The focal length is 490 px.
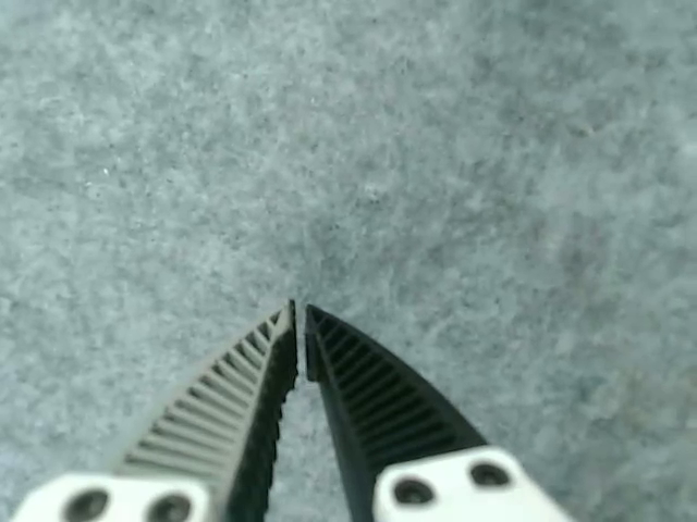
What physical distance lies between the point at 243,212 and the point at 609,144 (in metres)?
0.10

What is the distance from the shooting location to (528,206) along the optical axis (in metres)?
0.14

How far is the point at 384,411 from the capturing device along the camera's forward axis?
0.304 feet

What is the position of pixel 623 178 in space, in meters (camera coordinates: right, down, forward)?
(0.080, -0.022, 0.140)

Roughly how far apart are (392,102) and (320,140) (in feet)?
0.07

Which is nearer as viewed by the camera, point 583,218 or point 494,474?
point 494,474

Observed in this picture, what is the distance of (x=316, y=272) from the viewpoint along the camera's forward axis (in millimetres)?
139

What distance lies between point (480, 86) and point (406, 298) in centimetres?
6.2

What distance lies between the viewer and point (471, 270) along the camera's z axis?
0.463 feet

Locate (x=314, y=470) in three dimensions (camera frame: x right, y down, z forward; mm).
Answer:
(-7, 61, 143)

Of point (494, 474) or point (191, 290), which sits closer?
point (494, 474)

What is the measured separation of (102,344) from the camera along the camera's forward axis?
137 millimetres

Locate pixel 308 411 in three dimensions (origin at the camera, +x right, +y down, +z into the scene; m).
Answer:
(-0.009, 0.043, 0.139)

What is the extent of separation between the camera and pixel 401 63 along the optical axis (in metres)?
0.13

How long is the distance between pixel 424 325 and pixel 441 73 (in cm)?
7.0

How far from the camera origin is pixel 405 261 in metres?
0.14

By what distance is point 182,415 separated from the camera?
0.09m

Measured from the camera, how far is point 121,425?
14.0 cm

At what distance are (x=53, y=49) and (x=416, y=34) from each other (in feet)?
0.32

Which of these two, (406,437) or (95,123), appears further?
(95,123)

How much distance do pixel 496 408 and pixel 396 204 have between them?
0.216 feet
